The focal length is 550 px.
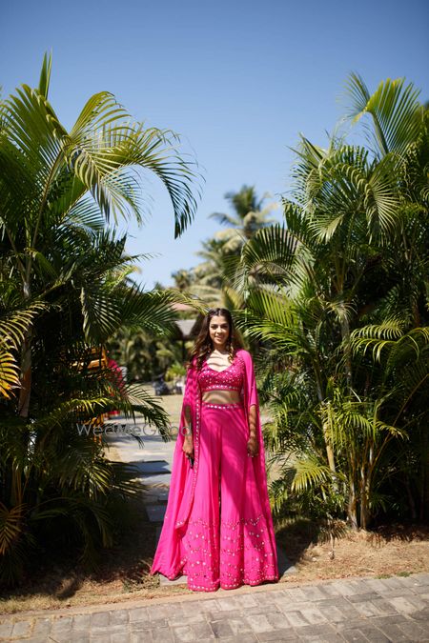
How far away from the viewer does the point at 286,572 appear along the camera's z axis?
4121 millimetres

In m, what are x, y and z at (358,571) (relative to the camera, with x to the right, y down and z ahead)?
(1.07, 1.85, 4.09)

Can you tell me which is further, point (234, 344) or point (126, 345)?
point (126, 345)

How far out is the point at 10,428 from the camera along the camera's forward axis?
3.56m

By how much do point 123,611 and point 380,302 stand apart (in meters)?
3.20

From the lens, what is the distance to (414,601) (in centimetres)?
353

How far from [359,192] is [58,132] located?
2267 mm

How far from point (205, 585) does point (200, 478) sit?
0.70 meters

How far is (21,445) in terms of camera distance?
11.9 ft

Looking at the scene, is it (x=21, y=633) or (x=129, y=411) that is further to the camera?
(x=129, y=411)

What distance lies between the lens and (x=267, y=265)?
504cm

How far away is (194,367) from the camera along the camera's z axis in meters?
4.19

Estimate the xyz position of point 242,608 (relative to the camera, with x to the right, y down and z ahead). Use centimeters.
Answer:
(18, 180, 347)

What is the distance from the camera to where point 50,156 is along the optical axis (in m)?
3.76

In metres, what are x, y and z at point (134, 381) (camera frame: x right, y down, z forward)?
(-0.64, 0.48, 4.43)

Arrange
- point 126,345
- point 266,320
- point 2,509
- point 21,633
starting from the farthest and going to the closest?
point 126,345 → point 266,320 → point 2,509 → point 21,633

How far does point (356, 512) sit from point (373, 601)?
3.97 ft

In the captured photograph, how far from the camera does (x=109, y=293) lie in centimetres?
409

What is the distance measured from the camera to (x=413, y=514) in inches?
196

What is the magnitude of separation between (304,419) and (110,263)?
213 centimetres

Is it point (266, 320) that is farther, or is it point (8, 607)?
point (266, 320)

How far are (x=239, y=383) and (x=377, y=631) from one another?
1.78 meters

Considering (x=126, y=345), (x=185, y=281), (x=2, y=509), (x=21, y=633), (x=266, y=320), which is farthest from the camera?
(x=185, y=281)
